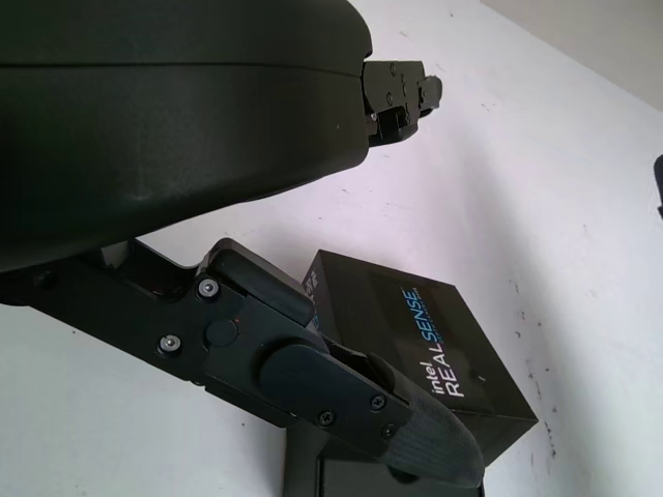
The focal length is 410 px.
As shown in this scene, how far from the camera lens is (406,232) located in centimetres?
31.5

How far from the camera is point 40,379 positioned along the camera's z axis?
6.71 inches

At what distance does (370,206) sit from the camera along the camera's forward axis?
31.0cm

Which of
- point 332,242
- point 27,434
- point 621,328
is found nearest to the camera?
point 27,434

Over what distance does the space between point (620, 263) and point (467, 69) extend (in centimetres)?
28.3

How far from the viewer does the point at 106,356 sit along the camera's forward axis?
0.184 metres

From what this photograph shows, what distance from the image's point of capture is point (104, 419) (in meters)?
0.175

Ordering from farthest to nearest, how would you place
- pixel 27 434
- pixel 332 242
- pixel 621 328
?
pixel 621 328 > pixel 332 242 > pixel 27 434

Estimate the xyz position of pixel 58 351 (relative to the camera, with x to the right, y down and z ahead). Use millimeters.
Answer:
(-120, 47, 177)

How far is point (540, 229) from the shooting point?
40.3 cm

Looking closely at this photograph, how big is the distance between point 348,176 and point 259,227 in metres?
0.091

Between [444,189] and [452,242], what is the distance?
0.182 ft

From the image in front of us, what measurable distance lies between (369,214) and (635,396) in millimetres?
289

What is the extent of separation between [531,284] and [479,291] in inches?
2.75

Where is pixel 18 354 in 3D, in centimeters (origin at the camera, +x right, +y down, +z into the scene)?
(-13.3, 4.6, 17.0)

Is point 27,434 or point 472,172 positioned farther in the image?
point 472,172

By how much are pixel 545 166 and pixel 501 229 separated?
0.498 ft

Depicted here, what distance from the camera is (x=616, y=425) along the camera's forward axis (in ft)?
1.069

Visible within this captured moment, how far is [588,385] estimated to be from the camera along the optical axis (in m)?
0.332

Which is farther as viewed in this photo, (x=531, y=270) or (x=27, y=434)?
(x=531, y=270)

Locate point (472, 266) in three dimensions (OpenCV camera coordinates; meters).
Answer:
(0.116, 0.018, 0.332)

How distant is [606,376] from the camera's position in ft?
1.143

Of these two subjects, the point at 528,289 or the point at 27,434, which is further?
the point at 528,289
